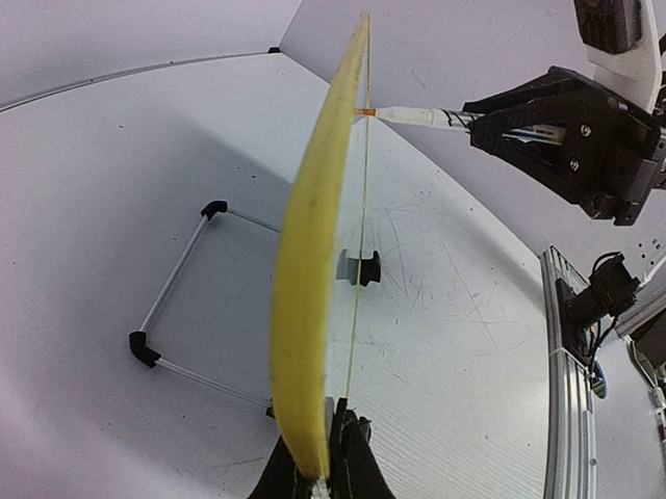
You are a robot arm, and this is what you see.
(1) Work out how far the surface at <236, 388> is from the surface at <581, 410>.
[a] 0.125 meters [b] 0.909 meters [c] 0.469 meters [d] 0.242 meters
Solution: [c] 0.469 meters
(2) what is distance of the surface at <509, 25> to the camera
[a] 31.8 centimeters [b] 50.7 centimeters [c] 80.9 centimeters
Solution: [b] 50.7 centimeters
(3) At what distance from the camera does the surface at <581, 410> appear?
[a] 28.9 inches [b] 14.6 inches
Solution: [b] 14.6 inches
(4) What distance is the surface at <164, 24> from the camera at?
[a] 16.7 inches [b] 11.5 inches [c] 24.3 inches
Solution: [a] 16.7 inches
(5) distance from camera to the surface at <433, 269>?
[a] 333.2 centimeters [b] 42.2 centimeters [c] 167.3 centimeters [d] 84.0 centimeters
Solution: [b] 42.2 centimeters
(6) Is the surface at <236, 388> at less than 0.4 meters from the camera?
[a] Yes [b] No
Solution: [a] Yes
